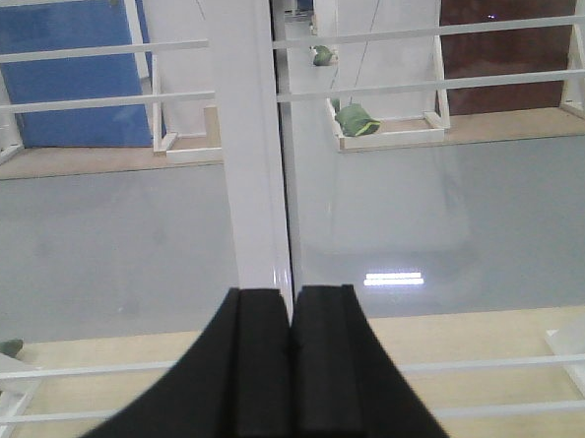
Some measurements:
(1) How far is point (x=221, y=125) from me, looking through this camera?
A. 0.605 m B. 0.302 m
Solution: A
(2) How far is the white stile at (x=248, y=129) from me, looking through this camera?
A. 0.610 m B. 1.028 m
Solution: A
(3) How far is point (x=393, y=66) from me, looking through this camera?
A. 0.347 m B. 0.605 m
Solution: B
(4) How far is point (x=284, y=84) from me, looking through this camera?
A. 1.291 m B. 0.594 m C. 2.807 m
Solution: B
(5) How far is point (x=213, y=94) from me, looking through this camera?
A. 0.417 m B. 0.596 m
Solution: B
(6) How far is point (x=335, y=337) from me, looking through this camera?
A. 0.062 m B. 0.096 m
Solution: B
